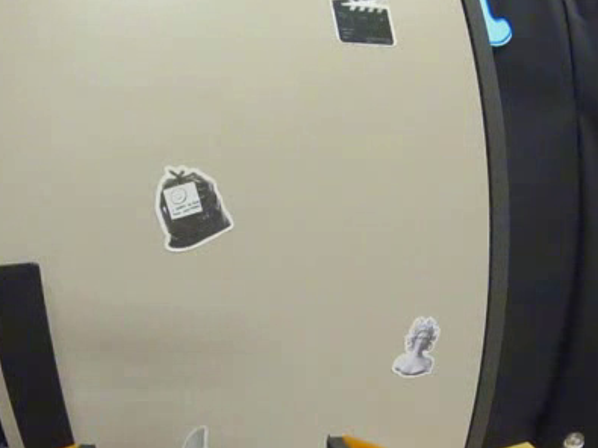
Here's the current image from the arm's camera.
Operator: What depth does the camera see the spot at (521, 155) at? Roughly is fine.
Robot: 93 centimeters.
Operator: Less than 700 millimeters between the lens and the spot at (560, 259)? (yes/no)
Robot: No.
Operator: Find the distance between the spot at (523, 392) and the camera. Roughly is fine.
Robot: That's 99 centimeters.
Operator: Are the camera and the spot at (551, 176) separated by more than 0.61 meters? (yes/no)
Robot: Yes.
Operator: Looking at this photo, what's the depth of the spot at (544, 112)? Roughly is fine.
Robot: Estimated at 93 centimeters.
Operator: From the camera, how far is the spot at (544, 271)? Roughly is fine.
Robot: That's 96 centimeters.
